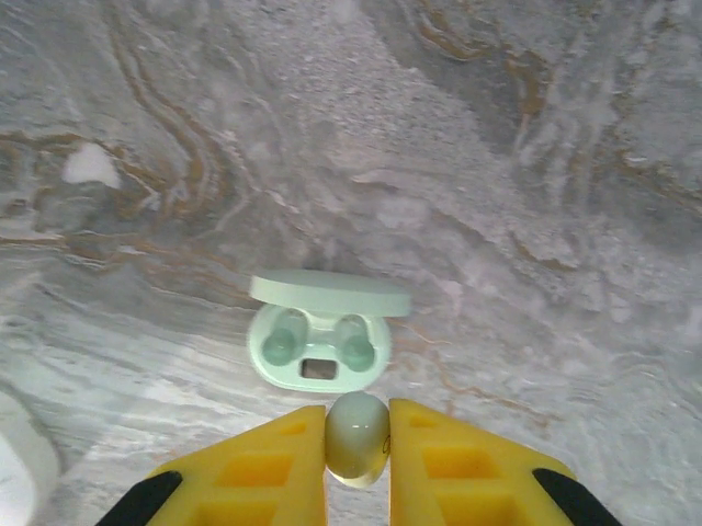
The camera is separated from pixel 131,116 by 17.7 centimeters.
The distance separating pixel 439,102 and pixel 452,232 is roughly 6.0 centimeters.
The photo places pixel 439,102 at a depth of 19.7 centimeters.
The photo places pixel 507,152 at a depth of 20.3 centimeters.
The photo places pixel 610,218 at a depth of 21.4 centimeters.
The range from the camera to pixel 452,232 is 20.2 centimeters.
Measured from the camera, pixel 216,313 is 18.7 centimeters away.
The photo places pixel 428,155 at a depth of 19.8 centimeters.
